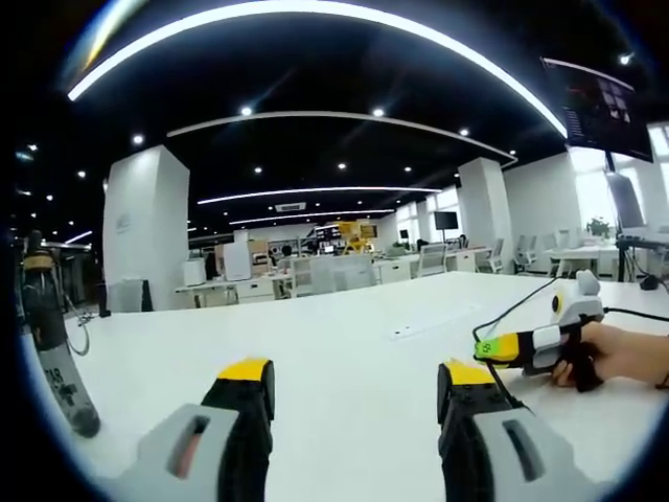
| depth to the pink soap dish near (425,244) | not in this picture |
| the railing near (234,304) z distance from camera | not in the image |
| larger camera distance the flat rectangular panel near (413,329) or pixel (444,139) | pixel (444,139) |
